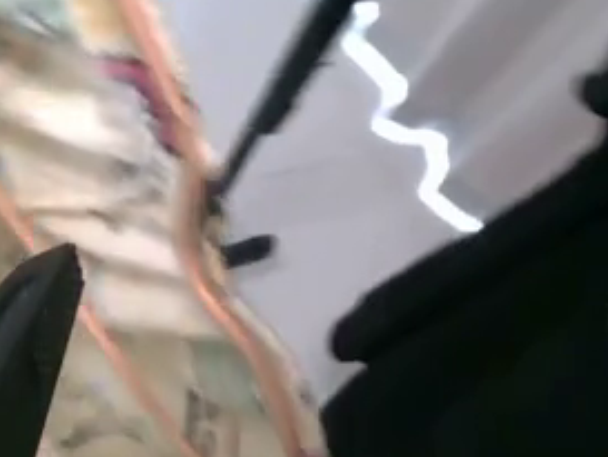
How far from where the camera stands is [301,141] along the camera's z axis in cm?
152.6

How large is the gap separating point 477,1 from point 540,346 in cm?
101.7

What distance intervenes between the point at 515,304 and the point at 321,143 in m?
0.975

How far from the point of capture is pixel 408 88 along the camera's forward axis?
5.391 ft

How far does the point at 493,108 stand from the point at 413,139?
212 mm

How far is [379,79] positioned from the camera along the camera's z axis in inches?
65.39

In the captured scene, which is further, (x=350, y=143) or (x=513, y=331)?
(x=350, y=143)

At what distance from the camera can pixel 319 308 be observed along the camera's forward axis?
1.374 meters

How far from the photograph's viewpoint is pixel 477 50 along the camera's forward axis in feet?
4.757

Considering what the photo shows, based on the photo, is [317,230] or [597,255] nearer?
[597,255]

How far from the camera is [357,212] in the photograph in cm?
149.3

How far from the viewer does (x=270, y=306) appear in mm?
1343

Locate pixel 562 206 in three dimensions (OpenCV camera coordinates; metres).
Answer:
(0.225, -0.019, 0.629)

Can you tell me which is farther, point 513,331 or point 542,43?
point 542,43

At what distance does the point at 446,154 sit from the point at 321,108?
0.957 ft

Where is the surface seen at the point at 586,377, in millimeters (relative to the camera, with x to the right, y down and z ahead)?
(193, 102, 485)

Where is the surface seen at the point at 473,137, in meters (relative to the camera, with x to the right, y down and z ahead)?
(0.353, -0.188, 1.517)

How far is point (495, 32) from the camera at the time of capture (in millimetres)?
1400

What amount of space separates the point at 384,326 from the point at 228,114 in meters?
0.767

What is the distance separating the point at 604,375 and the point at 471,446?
12.6 cm

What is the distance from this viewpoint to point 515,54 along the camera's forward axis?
1385 millimetres
